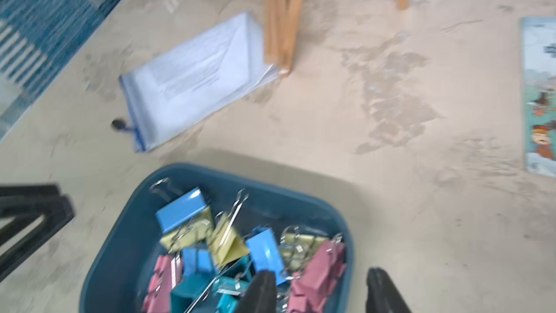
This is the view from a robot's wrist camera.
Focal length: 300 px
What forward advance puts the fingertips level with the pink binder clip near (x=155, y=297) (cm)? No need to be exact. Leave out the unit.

13

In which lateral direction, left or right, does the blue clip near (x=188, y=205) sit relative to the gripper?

left

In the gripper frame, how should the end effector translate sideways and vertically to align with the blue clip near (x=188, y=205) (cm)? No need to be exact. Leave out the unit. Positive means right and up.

[-15, -15]

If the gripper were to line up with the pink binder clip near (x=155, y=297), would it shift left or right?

left

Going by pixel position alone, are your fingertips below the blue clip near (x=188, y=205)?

yes

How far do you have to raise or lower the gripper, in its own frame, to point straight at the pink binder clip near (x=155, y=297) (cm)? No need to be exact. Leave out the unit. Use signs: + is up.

-20

